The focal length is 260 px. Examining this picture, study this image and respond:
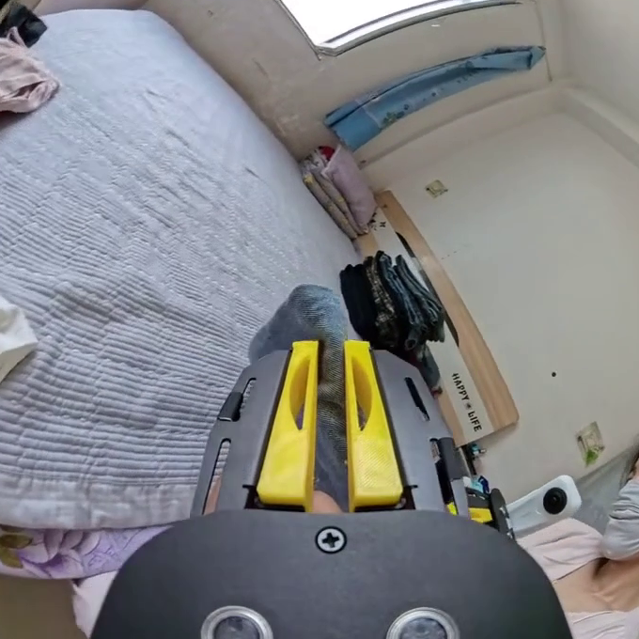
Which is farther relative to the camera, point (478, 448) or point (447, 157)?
point (447, 157)

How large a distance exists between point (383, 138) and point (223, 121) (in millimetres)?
1469

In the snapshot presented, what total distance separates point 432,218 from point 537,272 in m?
0.88

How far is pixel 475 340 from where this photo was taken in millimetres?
1416

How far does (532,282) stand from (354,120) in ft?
5.48

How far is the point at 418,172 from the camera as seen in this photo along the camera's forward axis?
2051 mm

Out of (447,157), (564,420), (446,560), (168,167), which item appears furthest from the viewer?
(447,157)

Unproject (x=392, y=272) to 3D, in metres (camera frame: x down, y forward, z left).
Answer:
(-0.213, 1.162, -0.327)

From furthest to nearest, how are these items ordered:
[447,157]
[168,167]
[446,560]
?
1. [447,157]
2. [168,167]
3. [446,560]

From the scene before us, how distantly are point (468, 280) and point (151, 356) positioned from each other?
1788 millimetres

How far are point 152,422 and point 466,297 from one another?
1.75 meters

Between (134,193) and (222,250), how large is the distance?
0.21 m

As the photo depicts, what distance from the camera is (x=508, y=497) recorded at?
1.06 m

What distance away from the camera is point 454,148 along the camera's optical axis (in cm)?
189.4

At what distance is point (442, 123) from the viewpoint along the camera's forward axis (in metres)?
1.73

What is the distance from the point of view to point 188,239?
0.45m

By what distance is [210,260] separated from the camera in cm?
48.3

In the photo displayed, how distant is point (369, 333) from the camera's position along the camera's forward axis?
1117 millimetres

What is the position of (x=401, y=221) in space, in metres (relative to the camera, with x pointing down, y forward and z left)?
(-0.790, 1.972, -0.645)

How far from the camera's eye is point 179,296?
0.37m

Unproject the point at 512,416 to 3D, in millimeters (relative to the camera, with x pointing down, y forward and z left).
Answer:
(540, 1178, -1083)

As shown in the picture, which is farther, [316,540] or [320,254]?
[320,254]
